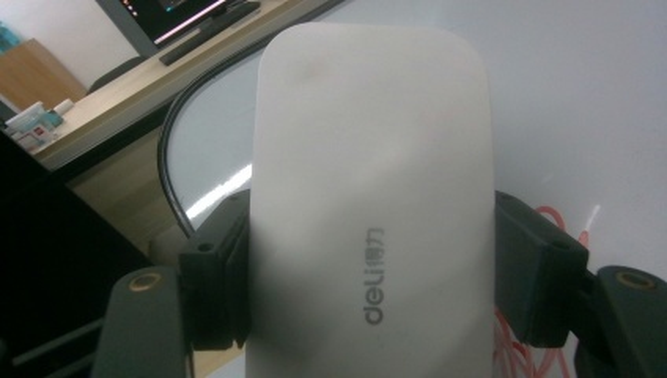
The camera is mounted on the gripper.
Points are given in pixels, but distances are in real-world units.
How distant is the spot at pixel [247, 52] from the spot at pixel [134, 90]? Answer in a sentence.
A straight line from the spot at pixel [134, 90] to the spot at pixel [247, 52] would be 1.244 meters long.
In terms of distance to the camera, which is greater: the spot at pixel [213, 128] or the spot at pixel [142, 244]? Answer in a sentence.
In this photo, of the spot at pixel [213, 128] and the spot at pixel [142, 244], the more distant one is the spot at pixel [142, 244].
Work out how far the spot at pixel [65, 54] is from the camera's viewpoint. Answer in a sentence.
The spot at pixel [65, 54] appears at a camera distance of 3.112 meters.
